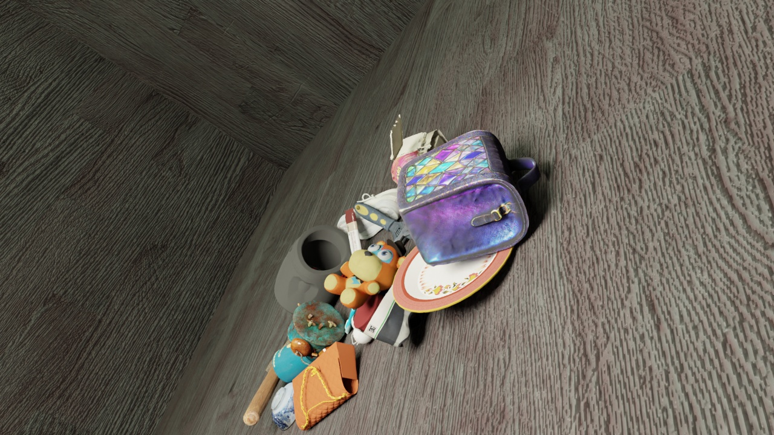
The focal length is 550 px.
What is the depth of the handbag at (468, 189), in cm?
90.2
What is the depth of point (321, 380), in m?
1.073
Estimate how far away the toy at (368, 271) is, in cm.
109.4
